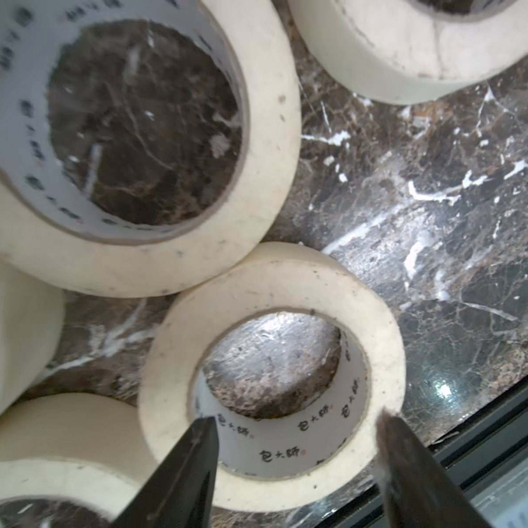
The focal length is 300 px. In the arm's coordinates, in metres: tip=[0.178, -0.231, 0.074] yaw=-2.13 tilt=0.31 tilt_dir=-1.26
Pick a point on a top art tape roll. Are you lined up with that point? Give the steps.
Top art tape roll: pixel (404, 52)
Spot straight below the gripper: (272, 332)
Gap right in the image ~ 0.045 m
Gap up in the image ~ 0.115 m
Image right, in the arm's axes = (cos(yaw), sin(yaw)) = (cos(-2.13), sin(-2.13)) = (-0.531, -0.848)
Image up, in the arm's axes = (-sin(yaw), cos(yaw)) = (0.848, -0.531)
Move = gap right * image right + gap up * image up = 0.045 * (-0.531, -0.848) + 0.115 * (0.848, -0.531) = (0.074, -0.099) m
New position = tip + move = (0.178, -0.231) + (0.074, -0.099) = (0.252, -0.330) m
Distance to move = sqrt(0.074**2 + (-0.099)**2) = 0.124 m
Lined up (within 0.02 m)? 0.124 >= 0.02, so no
